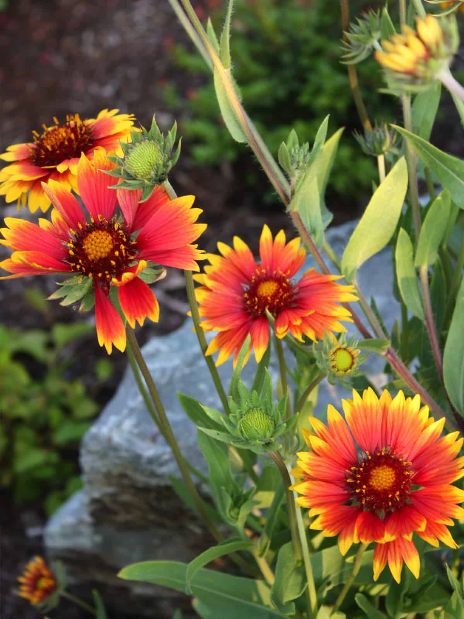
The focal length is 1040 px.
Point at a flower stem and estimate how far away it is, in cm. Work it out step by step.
Location: (197, 321)
Opposite edges: (165, 182), (226, 414)
Apparent size = √((226 - 165)² + (414 - 182)²) = 240 px
Physical size ≈ 10.1 cm
Depth = focal length · physical size / apparent size = 1040 · 10.1 / 240 = 43.8 cm
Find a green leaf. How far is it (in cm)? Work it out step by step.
Location: (377, 220)
Opposite edges: (346, 280), (405, 159)
Apparent size = √((405 - 346)² + (280 - 159)²) = 135 px
Physical size ≈ 5.8 cm
Depth = focal length · physical size / apparent size = 1040 · 5.8 / 135 = 44.7 cm
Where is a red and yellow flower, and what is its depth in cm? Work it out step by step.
Location: (264, 291)
Opposite edges: (196, 297), (354, 296)
Apparent size = √((354 - 196)² + (297 - 296)²) = 158 px
Physical size ≈ 7.1 cm
Depth = focal length · physical size / apparent size = 1040 · 7.1 / 158 = 46.7 cm
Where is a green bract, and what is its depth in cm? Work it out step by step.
Location: (252, 419)
Opposite edges: (202, 431), (295, 416)
Apparent size = √((295 - 202)² + (431 - 416)²) = 94 px
Physical size ≈ 3.6 cm
Depth = focal length · physical size / apparent size = 1040 · 3.6 / 94 = 39.8 cm
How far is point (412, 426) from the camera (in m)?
0.427
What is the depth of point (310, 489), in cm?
41.4
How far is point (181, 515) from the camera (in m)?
0.674
